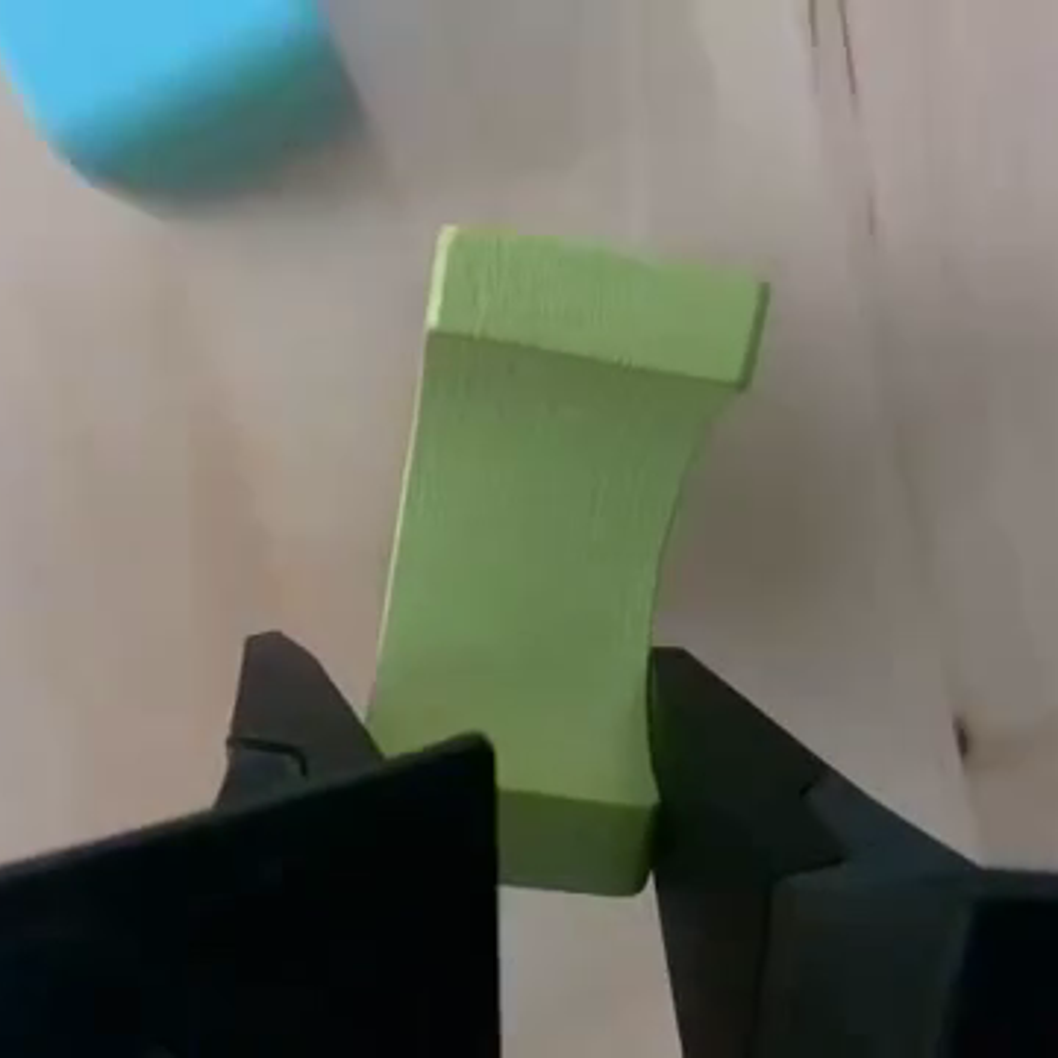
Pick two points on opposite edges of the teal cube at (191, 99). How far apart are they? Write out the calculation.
Physical span: about 3.7 cm
Edge pixels: (24, 99), (345, 99)
Span in the image = 345 - 24 = 321 px
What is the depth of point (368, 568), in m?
0.128
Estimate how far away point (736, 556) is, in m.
0.129
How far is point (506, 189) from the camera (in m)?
0.119
